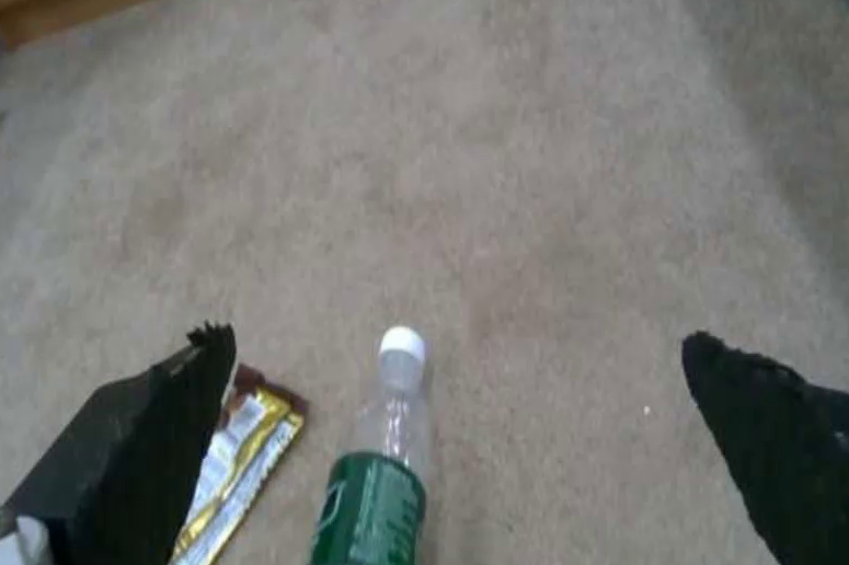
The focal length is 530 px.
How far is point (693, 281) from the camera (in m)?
0.373
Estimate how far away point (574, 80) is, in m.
0.524
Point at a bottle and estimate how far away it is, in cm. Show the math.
Location: (364, 545)
Endpoints: (324, 502), (423, 515)
Size in the image = sqrt((423 - 324)^2 + (515 - 502)^2) = 100 px
True size: about 5.4 cm
Depth = focal length * true size / size in the image = 530 * 5.4 / 100 = 28.6 cm
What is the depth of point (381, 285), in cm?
44.5
